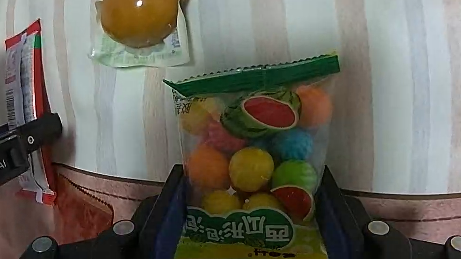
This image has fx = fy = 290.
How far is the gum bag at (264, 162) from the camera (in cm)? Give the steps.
Actual size ≈ 5.0 cm
Edges: (184, 168), (325, 159)
Size in pixels = √((325 − 184)² + (168 − 159)²) = 141 px
Depth = focal length × actual size / size in pixels = 290 × 5.0 / 141 = 10.3 cm
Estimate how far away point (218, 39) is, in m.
0.146
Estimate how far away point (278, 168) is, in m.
0.096
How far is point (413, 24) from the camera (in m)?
0.118
